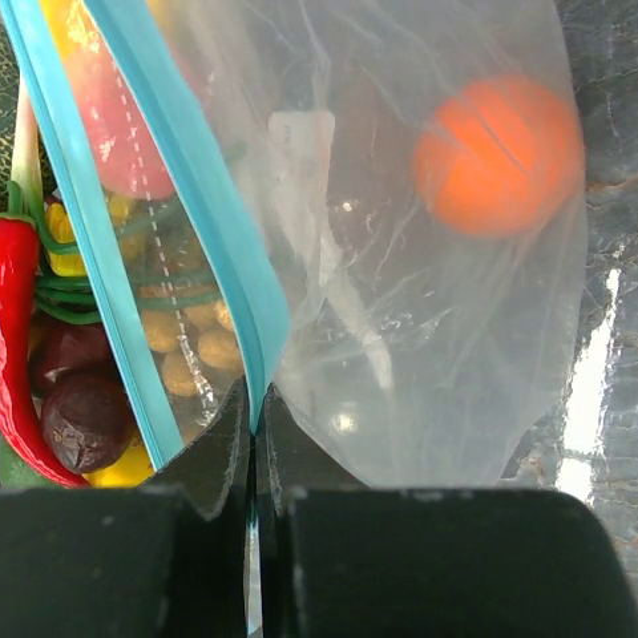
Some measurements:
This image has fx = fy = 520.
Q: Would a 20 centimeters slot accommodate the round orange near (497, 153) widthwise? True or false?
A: True
